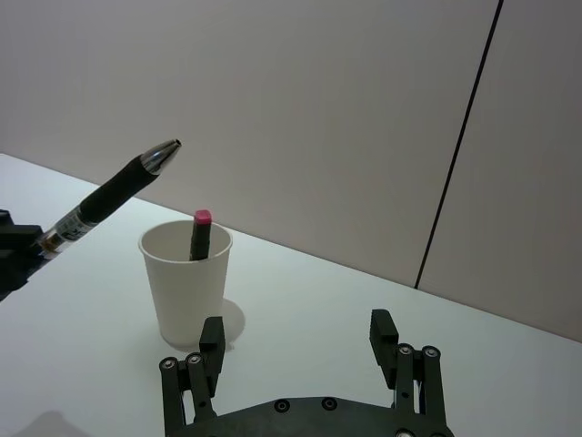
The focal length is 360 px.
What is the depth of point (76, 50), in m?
0.616
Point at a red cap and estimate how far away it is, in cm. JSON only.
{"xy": [203, 218], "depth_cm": 29.3}
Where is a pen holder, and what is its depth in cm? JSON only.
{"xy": [186, 287], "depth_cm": 32.6}
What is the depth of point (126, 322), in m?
0.401
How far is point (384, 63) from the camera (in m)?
0.415
